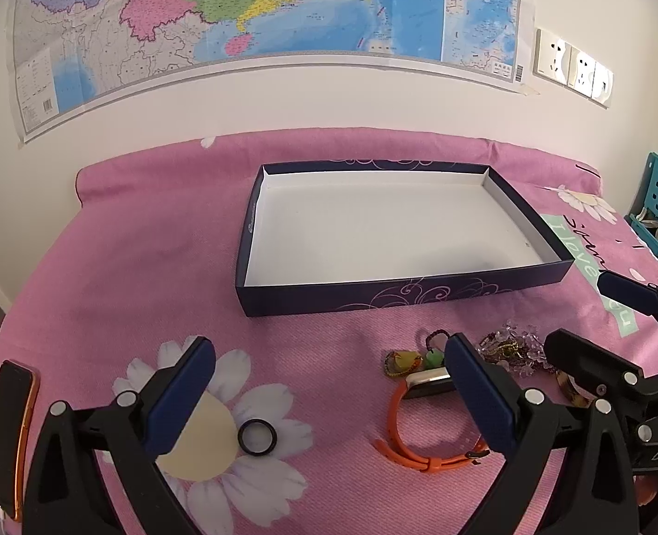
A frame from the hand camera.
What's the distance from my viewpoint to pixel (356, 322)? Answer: around 19.7 cm
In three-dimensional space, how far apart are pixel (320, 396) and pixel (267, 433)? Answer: around 3.9 cm
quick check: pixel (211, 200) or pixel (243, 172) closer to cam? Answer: pixel (211, 200)
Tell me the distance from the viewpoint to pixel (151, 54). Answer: around 25.8 cm
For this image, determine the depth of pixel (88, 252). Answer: around 24.5 cm
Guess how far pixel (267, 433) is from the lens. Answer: around 13.9 cm
